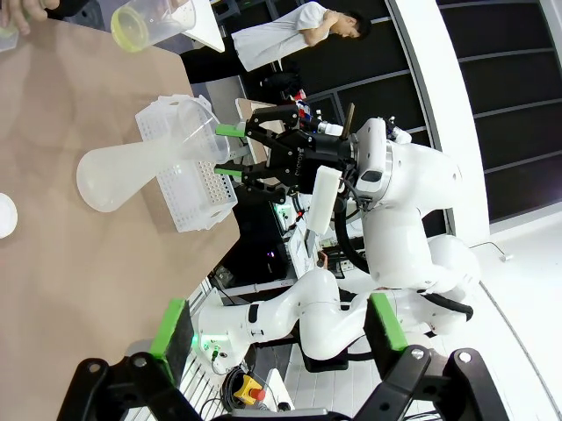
> Which is further into the scene, pixel x=69, y=20 or pixel x=489, y=170?
pixel x=489, y=170
> From where the camera sits, does pixel x=415, y=108 lie nearer than pixel x=488, y=267?
no
> Pixel x=440, y=202 or pixel x=300, y=225, farther from camera?
pixel x=300, y=225
> How far do you reckon pixel x=88, y=153 is from pixel x=489, y=170? Measure in meters.
5.19
> Give an estimate of the distance between pixel x=440, y=202 and pixel x=69, y=20. Measure in meters.
1.45
> Tell me how far it is between pixel x=415, y=108 and pixel x=488, y=267. Measure in meters.
2.65
